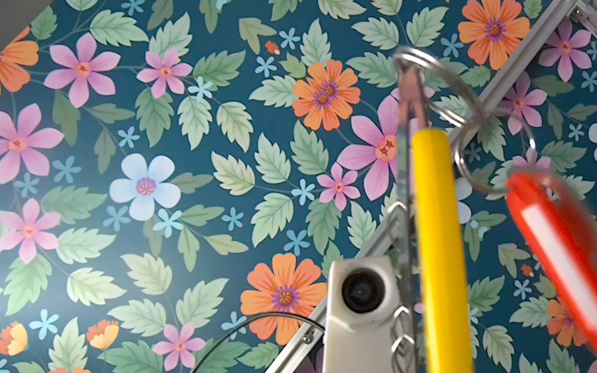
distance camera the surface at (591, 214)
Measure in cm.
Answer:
About 61.4 centimetres
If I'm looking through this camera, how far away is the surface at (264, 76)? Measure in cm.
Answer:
About 72.3 centimetres
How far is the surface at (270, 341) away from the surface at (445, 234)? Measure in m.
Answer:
About 0.639 metres
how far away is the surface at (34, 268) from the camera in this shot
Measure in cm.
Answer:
About 74.3 centimetres
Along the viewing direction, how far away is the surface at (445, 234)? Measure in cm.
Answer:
About 7.4 centimetres
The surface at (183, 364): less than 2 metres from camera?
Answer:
Yes
